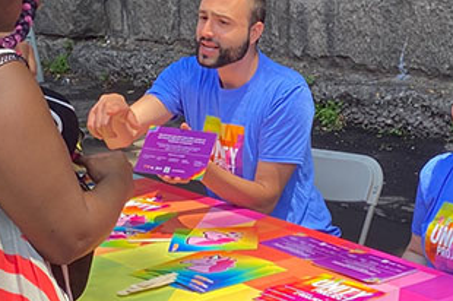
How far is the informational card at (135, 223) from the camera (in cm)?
304.9
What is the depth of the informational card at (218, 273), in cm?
254.1
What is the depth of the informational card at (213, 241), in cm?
280.9
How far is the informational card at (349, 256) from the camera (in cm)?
261.5
